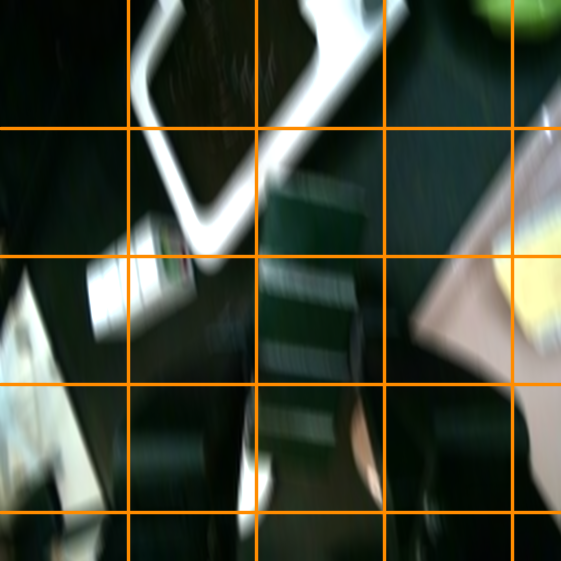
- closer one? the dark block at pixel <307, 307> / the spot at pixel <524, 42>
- It's the dark block at pixel <307, 307>.
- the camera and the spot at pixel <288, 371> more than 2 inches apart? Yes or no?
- yes
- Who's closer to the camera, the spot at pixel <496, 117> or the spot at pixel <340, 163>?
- Looks like the spot at pixel <496, 117>.
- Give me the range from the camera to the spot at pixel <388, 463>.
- Looks like 4.2 inches.
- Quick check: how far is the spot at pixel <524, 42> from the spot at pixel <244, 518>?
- Roughly 10.3 inches.
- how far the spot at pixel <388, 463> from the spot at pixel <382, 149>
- They're about 5.2 inches apart.
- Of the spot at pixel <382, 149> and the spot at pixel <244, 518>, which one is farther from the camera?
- The spot at pixel <244, 518>, by depth.
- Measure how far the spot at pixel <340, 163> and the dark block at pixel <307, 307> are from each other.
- Roughly 4.1 inches in a straight line.
